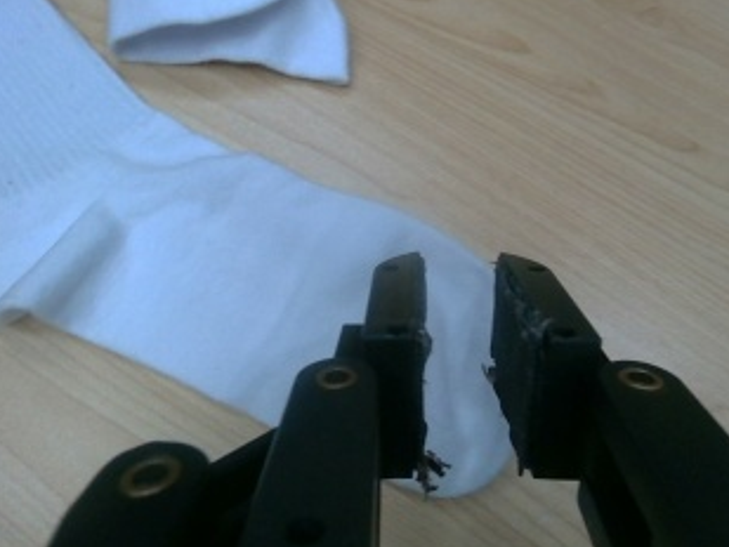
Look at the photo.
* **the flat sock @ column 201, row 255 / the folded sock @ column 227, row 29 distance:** 8.8 centimeters
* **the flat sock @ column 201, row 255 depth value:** 18.1 centimeters
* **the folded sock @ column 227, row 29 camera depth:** 19.9 centimeters
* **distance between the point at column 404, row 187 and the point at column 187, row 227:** 7.9 centimeters
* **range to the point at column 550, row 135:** 20.7 centimeters
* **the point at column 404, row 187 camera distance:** 19.5 centimeters
